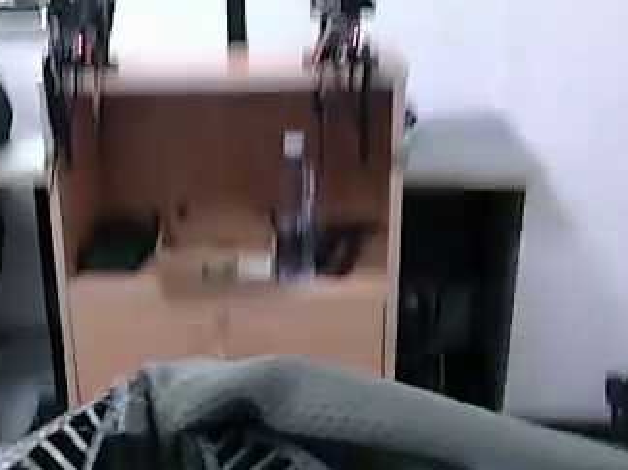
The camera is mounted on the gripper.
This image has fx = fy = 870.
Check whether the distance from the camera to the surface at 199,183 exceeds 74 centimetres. yes
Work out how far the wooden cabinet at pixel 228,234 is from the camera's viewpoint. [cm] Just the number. 150
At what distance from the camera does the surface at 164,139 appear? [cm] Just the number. 146
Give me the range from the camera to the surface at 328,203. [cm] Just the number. 143
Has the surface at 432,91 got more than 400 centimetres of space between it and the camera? no
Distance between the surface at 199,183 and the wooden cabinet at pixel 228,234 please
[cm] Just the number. 10
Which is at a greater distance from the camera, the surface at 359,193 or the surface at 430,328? surface at 430,328
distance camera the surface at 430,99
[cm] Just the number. 185
